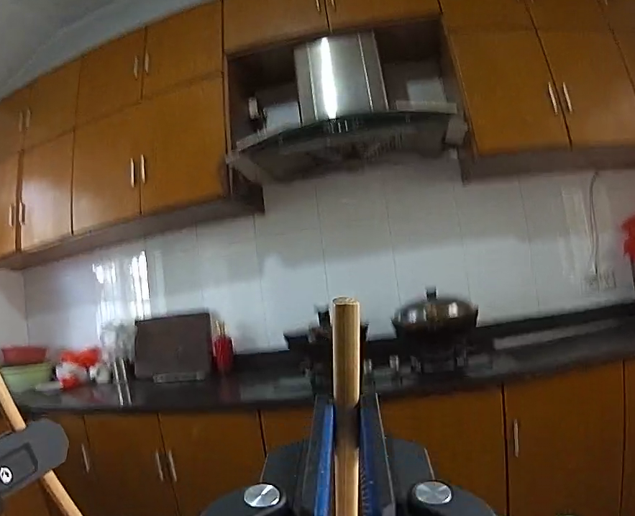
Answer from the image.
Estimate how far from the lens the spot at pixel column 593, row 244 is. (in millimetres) 1695 mm
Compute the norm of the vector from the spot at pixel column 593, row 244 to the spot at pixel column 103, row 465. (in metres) 2.253 m
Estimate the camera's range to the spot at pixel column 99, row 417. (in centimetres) 146.5 cm
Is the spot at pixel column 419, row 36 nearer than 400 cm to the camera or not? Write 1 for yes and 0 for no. 1
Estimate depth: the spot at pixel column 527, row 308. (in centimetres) 173.2 cm
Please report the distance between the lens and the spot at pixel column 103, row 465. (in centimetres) 144.5 cm
